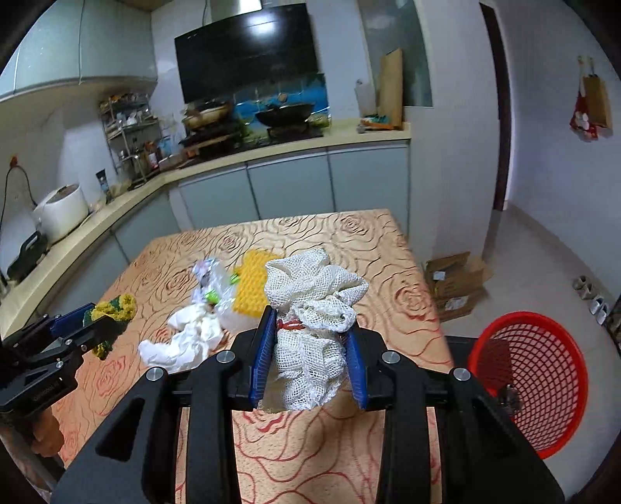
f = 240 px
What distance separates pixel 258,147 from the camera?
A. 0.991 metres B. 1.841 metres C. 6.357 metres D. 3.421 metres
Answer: A
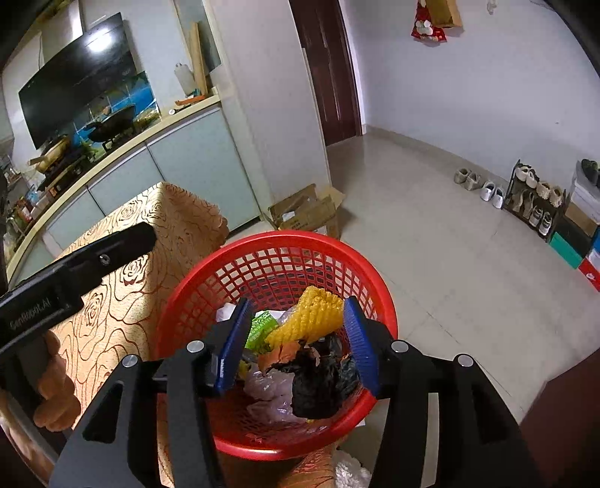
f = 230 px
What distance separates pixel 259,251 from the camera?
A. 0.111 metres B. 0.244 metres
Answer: B
